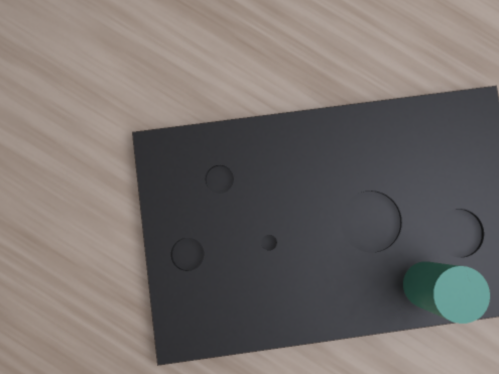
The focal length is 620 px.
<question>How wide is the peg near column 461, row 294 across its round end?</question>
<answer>26mm</answer>
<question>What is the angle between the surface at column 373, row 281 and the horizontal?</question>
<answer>0 degrees</answer>
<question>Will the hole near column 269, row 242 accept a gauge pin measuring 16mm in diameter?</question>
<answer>No</answer>
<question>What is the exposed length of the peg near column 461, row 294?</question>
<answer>62mm</answer>
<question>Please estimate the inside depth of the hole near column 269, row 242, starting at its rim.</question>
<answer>6mm</answer>
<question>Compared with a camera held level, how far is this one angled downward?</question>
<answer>85 degrees</answer>
